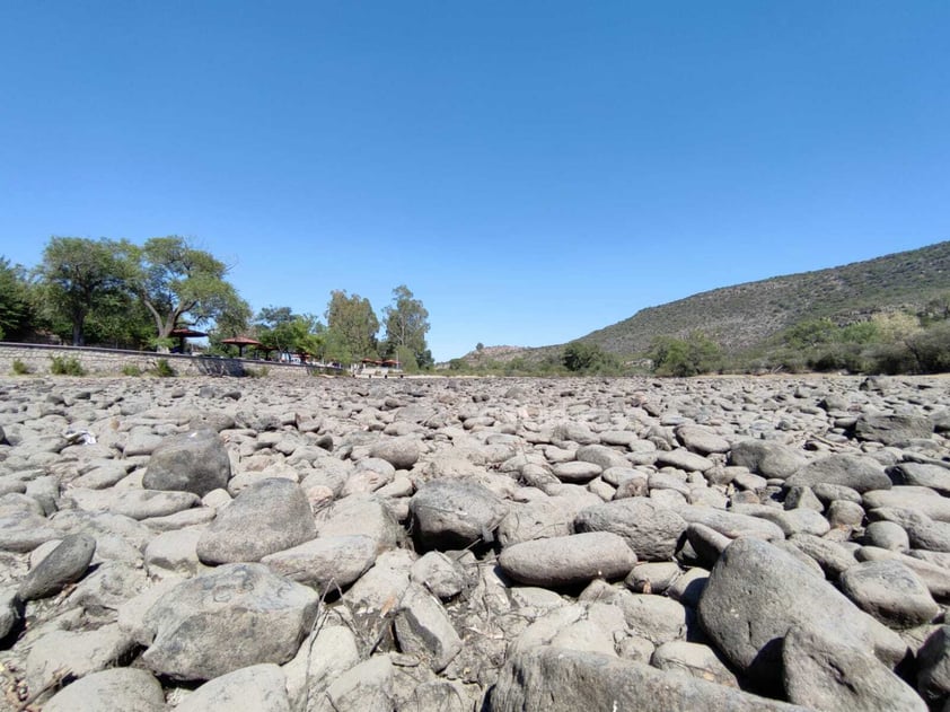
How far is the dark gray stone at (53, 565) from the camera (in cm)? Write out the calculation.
Edges: (24, 602), (92, 537)
True span ≈ 41.3 cm
Span in pixels = √((92 − 24)² + (602 − 537)²) = 94 px
Focal length ≈ 440 px
Distance = focal length × true span / span in pixels = 440 × 41.3 / 94 = 193.3 cm
